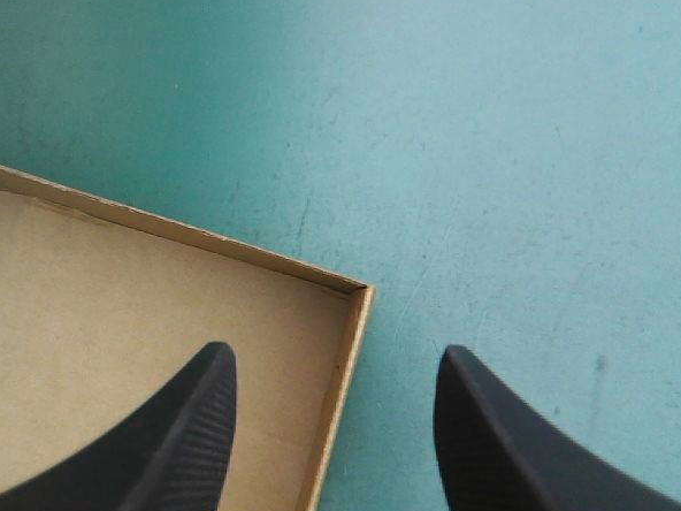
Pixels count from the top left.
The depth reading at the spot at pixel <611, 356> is 34.4 cm.
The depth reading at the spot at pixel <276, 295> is 35.2 cm.
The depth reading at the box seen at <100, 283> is 35.4 cm.
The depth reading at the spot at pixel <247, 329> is 35.0 cm.
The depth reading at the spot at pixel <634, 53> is 36.7 cm.
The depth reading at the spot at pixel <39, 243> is 35.8 cm.
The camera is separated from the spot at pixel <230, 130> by 36.9 cm.
